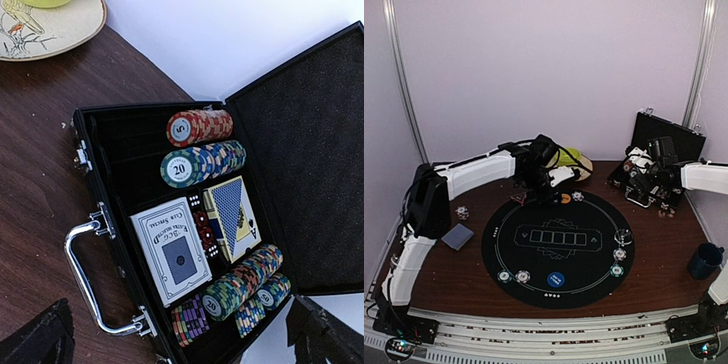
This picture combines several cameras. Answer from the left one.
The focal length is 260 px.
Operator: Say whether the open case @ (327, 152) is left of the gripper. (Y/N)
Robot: N
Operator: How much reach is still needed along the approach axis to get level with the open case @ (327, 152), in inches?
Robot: 7.5 inches more.
